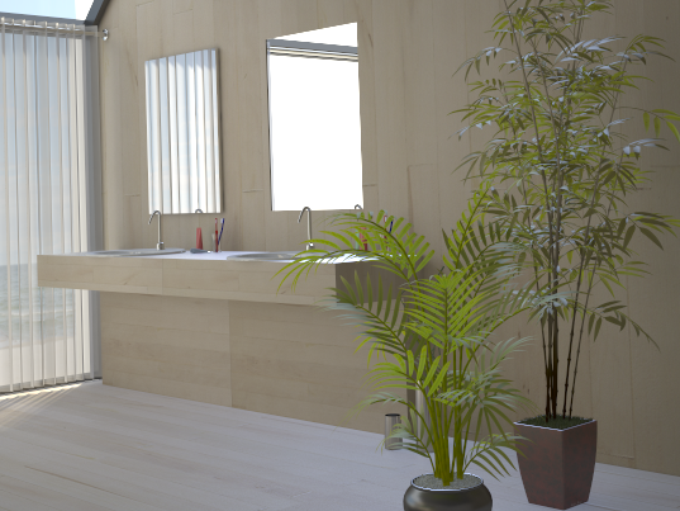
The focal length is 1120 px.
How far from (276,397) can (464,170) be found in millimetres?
1530

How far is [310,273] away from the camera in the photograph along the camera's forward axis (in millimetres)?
4658

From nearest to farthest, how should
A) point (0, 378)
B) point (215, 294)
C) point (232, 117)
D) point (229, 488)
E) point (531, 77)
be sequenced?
point (229, 488) → point (531, 77) → point (215, 294) → point (232, 117) → point (0, 378)

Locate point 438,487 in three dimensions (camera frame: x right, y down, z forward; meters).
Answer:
(0.28, 0.66, 3.26)

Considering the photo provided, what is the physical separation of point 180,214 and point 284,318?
113 centimetres

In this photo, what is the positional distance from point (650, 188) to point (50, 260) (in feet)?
11.3

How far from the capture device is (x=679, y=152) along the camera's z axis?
399 cm

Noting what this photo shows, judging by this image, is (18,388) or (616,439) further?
(18,388)

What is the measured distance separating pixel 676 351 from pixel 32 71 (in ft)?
13.0

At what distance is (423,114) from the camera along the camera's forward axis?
486 cm

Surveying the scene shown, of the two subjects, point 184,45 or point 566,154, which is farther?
point 184,45

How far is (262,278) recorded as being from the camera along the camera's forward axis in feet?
16.0

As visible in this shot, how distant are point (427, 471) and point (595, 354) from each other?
78 centimetres

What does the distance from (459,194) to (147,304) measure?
2221mm

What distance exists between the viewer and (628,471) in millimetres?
4195

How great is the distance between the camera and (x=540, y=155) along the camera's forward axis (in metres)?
3.70

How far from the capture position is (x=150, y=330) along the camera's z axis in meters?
6.22

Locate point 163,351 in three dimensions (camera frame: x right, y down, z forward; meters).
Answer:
(-0.95, 0.52, 6.14)

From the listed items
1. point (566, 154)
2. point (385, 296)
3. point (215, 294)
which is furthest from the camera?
point (215, 294)

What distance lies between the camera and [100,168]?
6612mm

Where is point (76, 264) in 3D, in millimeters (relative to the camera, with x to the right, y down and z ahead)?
(-1398, 44, 5987)

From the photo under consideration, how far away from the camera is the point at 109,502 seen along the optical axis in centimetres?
402

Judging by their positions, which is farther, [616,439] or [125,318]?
[125,318]
